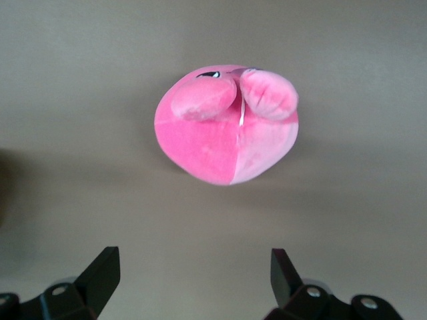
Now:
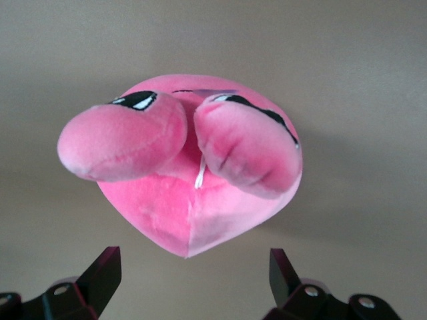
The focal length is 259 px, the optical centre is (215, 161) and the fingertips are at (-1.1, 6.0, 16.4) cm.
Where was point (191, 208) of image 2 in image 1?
[238, 138]
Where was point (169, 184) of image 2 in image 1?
[223, 126]
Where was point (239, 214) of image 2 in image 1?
[264, 145]
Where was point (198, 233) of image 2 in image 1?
[242, 156]
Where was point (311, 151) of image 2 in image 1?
[302, 115]
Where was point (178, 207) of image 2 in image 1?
[229, 141]
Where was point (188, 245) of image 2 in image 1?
[235, 167]
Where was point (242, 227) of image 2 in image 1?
[265, 156]
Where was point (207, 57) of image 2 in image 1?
[221, 55]
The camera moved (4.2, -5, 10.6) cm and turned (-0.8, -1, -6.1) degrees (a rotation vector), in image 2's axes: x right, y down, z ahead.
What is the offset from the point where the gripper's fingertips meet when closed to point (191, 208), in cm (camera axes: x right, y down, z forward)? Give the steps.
Same point in image 1: (238, 138)
Lens distortion: small
Without the rotation = (238, 138) rotated by (0.8, 1, 6.1) degrees = (245, 137)
Parallax in y = 137 - 208 = -71 px
Pixels from centre = 137 - 161 = -24 px
Depth = (focal length * move down - pixels from centre * move ahead) / parallax = (259 * (-5) - (-24) * 10.6) / (-71) = (-1295 - (-254.4)) / (-71) = -1040.6 / (-71) = 14.7 cm
Right of the camera = (x - centre x) * depth / focal length = (191 - 215) * 14.7 / 259 = -1.4 cm
Down from the camera = (y - centre y) * depth / focal length = (208 - 161) * 14.7 / 259 = 2.7 cm
From the fingertips = (right, down, depth) - fingertips = (-1.4, 2.7, 14.7) - (-1.1, 6.0, 16.4) = (-0.3, -3.3, -1.7) cm
Would closing now pinch that exact spot? no
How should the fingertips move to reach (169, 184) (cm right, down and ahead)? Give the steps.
Same point in image 1: (223, 126)
Lens distortion: small
Without the rotation = (223, 126) rotated by (0.8, 1, 6.1) degrees = (231, 124)
Parallax in x = 231 - 169 = 62 px
Pixels from centre = 231 - 215 = 16 px
Depth = (focal length * move right - pixels from centre * move ahead) / parallax = (259 * 4.2 - 16 * 10.6) / 62 = (1087.8 - 169.6) / 62 = 918.2 / 62 = 14.8 cm
Right of the camera = (x - centre x) * depth / focal length = (169 - 215) * 14.8 / 259 = -2.6 cm
Down from the camera = (y - centre y) * depth / focal length = (184 - 161) * 14.8 / 259 = 1.3 cm
From the fingertips = (right, down, depth) - fingertips = (-2.6, 1.3, 14.8) - (-1.1, 6.0, 16.4) = (-1.5, -4.7, -1.6) cm
Would closing now pinch that exact spot? no
